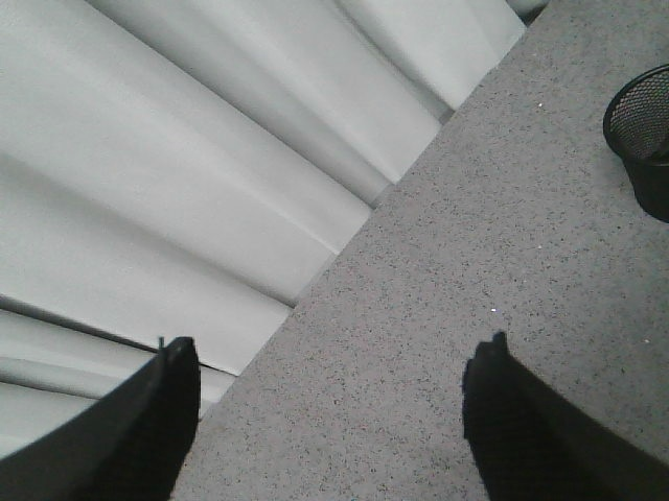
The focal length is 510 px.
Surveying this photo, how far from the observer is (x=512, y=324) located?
460 millimetres

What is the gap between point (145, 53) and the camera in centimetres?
40.9

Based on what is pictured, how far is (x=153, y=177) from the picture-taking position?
1.623ft

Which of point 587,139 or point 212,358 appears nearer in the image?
point 587,139

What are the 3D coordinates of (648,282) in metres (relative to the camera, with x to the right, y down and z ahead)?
(0.247, 0.041, 0.410)

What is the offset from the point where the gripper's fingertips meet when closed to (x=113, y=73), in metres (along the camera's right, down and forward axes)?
(-0.169, -0.152, 0.280)

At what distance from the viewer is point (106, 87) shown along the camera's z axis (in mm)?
403

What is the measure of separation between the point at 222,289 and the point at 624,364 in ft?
1.277

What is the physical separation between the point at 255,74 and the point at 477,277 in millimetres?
289

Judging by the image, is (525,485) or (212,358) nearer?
(525,485)

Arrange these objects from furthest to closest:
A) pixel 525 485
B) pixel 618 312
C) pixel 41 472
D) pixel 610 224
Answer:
pixel 610 224
pixel 618 312
pixel 525 485
pixel 41 472

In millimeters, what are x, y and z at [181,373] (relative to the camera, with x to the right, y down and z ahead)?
(-29, 27, 98)

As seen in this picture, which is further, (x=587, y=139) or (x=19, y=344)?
(x=587, y=139)

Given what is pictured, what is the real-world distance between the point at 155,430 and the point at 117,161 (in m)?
0.430

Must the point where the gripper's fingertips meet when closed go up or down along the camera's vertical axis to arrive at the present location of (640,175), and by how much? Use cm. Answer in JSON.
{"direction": "up", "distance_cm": 7.2}

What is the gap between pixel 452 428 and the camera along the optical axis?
17.72 inches

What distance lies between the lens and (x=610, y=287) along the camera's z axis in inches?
16.75

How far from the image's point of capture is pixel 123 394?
86mm

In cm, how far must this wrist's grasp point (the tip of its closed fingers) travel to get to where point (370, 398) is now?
41.8

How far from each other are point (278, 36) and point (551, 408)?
429 millimetres

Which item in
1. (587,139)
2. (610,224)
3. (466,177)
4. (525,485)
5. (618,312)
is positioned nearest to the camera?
(525,485)

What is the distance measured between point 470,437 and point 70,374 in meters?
0.511

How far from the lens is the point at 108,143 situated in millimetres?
455

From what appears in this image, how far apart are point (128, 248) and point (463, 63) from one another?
415 mm

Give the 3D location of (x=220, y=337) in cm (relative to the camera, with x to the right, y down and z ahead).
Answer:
(-13.1, 12.3, 58.7)

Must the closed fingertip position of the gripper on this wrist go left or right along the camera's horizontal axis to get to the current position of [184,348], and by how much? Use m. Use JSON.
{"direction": "left", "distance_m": 0.029}

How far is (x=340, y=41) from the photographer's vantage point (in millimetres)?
503
